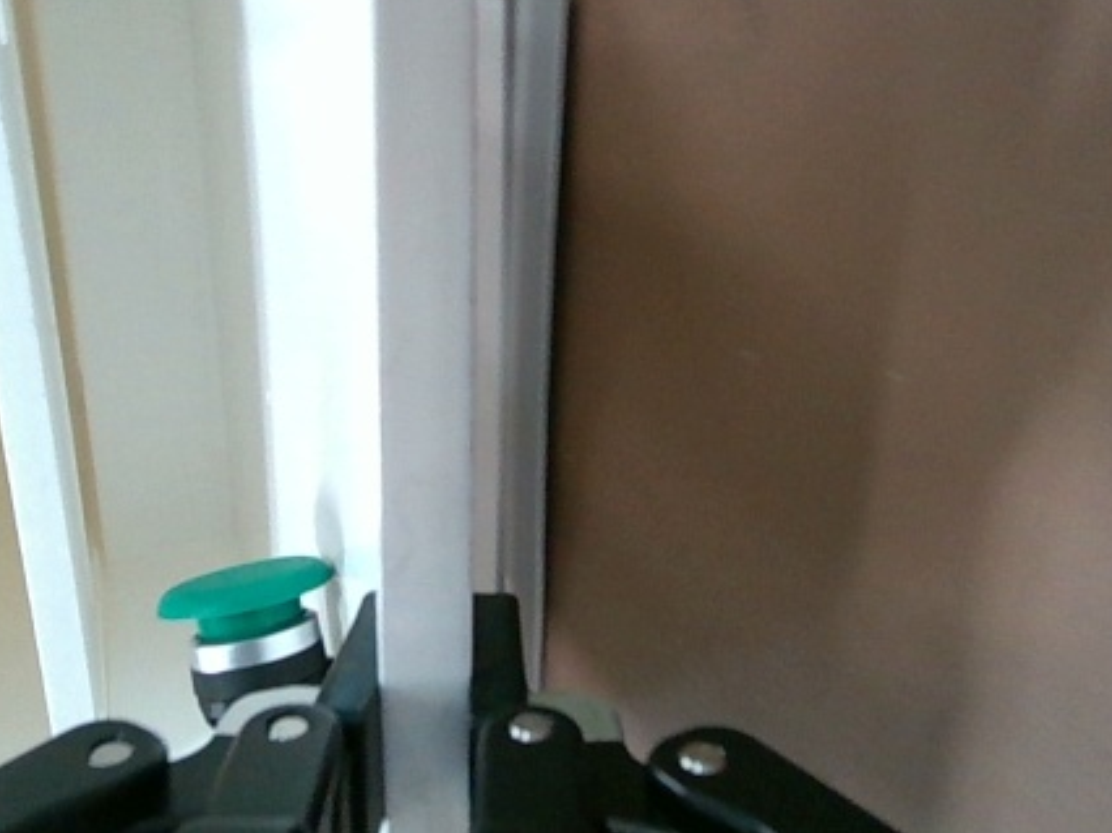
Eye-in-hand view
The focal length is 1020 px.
the green-capped button located at (246, 601) overall length: 3.2 centimeters
